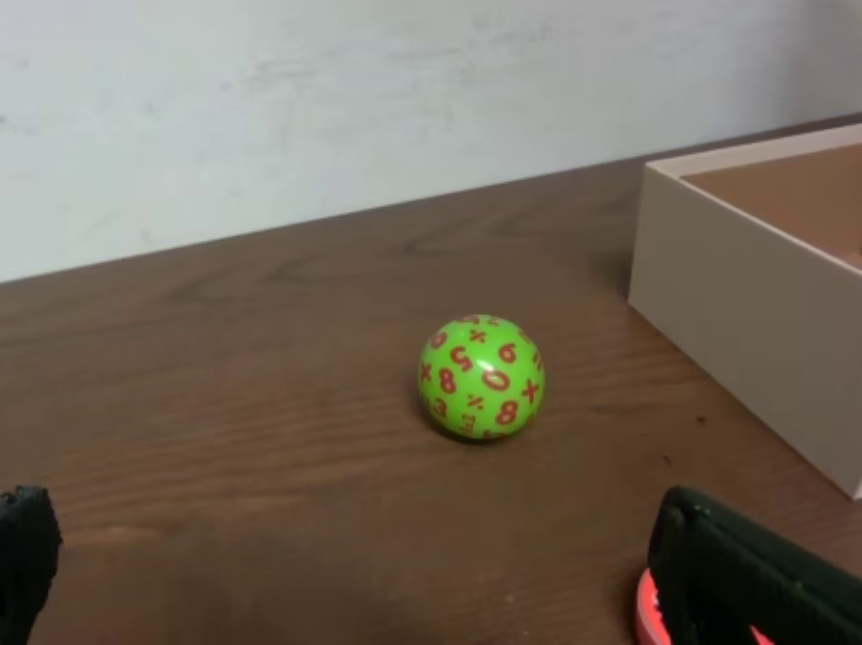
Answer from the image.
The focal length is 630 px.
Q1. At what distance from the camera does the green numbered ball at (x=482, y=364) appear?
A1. Around 31 cm.

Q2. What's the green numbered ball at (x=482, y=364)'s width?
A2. Just about 6 cm.

